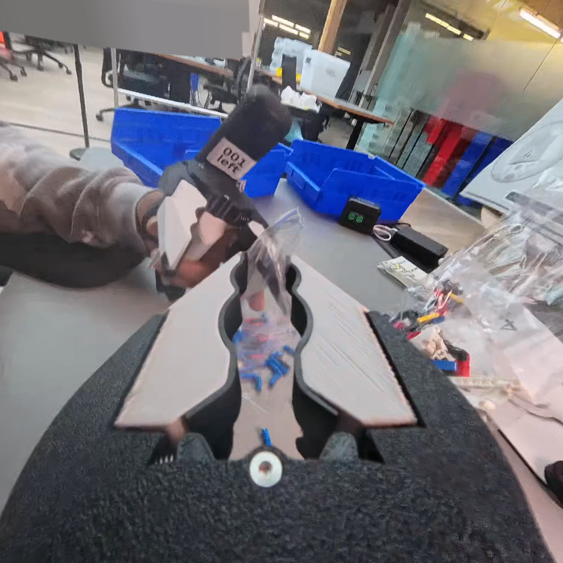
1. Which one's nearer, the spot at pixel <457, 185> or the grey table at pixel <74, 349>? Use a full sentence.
Comparing the spot at pixel <457, 185> with the grey table at pixel <74, 349>, the nearer to the camera is the grey table at pixel <74, 349>.
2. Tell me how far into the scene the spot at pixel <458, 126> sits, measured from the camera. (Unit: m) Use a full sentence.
Seen from the camera, the spot at pixel <458, 126> lies at a depth of 4.295 m.
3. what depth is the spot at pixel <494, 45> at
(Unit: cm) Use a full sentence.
From the viewpoint of this photo, the spot at pixel <494, 45> is 384.7 cm away.
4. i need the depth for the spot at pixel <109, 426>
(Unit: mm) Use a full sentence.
The spot at pixel <109, 426> has a depth from the camera of 60 mm.
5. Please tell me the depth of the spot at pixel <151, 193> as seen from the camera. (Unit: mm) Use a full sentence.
The spot at pixel <151, 193> is at a depth of 298 mm.
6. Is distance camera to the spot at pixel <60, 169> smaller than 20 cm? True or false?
false
